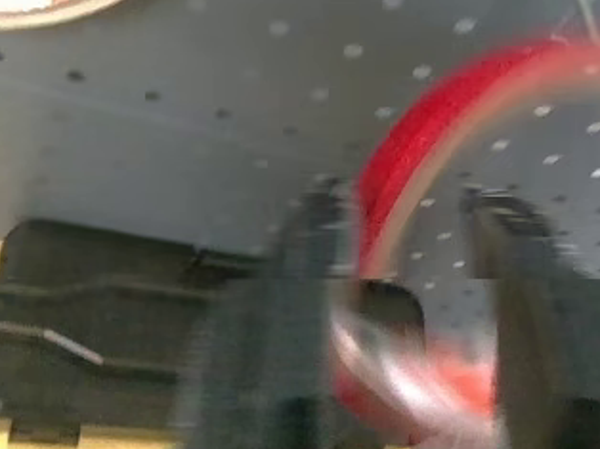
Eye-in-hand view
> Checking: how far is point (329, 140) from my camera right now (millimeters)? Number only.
267
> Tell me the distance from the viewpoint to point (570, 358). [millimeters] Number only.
86
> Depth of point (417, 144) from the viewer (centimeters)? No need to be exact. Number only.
12
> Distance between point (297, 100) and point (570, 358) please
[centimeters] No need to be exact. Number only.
17
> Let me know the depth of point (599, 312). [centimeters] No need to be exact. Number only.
9
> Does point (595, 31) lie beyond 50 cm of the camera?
no
